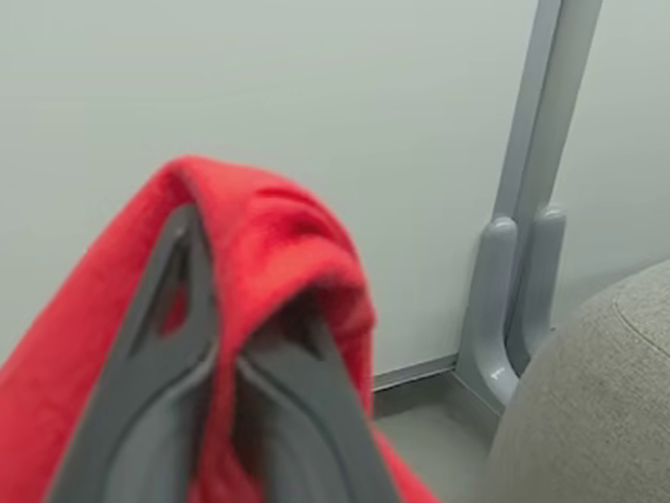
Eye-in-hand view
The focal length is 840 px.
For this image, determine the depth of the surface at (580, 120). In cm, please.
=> around 84.1 cm
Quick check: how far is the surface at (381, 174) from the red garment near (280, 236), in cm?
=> around 64.7 cm
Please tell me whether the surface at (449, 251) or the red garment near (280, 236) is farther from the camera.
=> the surface at (449, 251)
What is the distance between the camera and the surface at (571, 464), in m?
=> around 0.538 m
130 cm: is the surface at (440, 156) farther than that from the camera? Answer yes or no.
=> no
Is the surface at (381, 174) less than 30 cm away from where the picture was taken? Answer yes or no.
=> no
